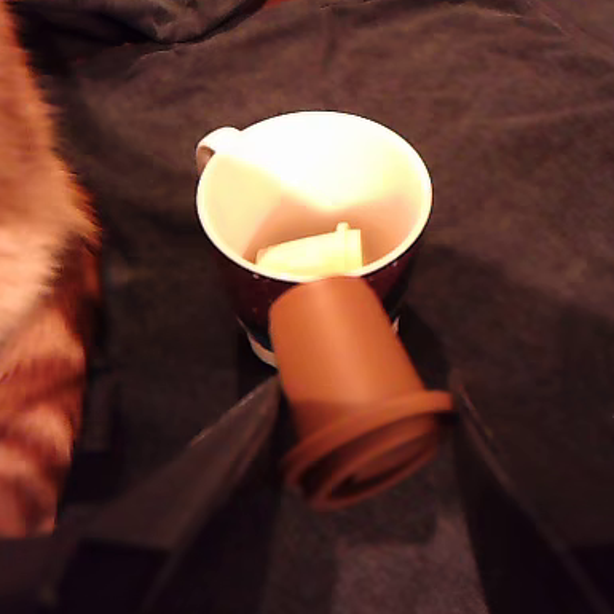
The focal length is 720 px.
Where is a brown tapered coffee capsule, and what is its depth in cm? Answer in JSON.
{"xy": [351, 383], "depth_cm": 11.8}
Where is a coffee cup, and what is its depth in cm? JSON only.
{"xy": [240, 190], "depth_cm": 26.9}
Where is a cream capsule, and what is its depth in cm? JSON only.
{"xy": [314, 251], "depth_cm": 27.1}
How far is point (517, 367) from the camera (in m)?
0.292
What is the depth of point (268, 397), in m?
0.117
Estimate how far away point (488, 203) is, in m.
0.346
